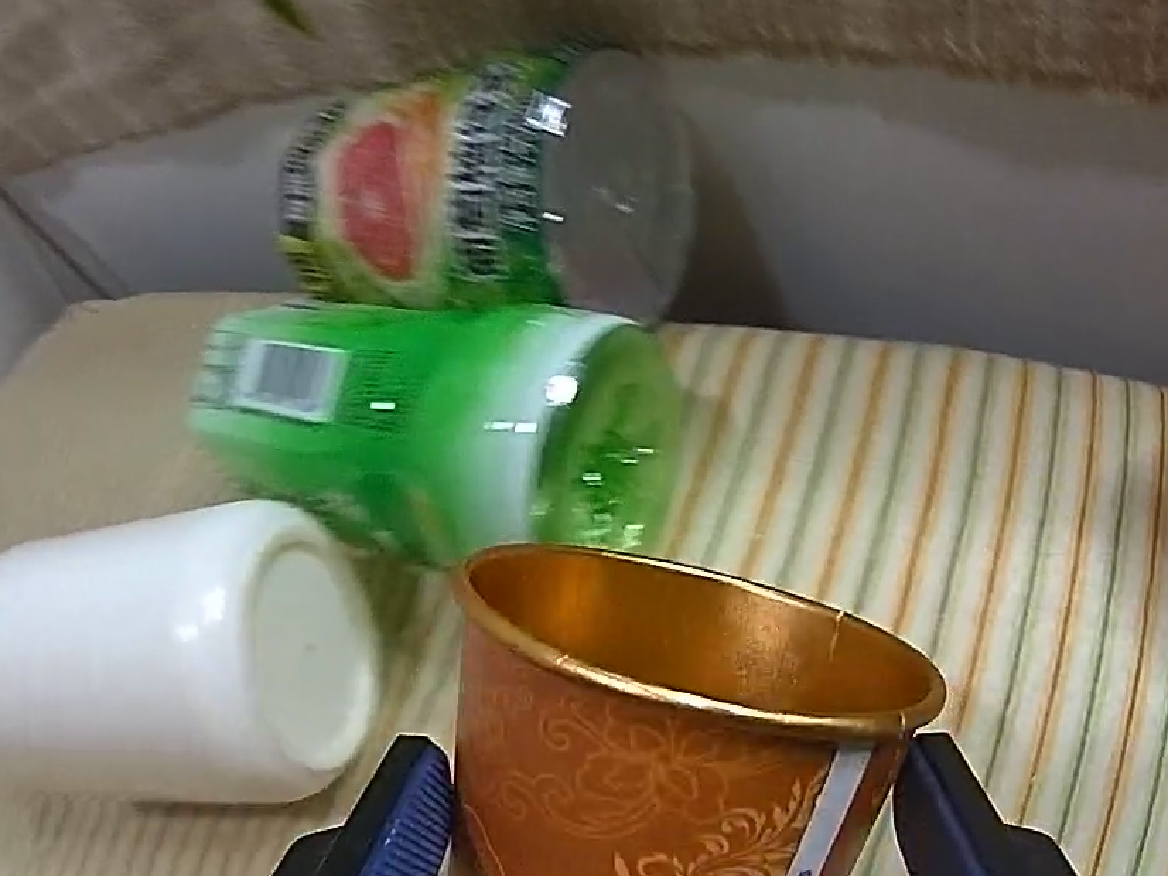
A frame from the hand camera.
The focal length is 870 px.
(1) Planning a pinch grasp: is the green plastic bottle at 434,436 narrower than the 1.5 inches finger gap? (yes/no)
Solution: no
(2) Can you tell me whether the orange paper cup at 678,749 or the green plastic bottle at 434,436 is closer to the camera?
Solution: the orange paper cup
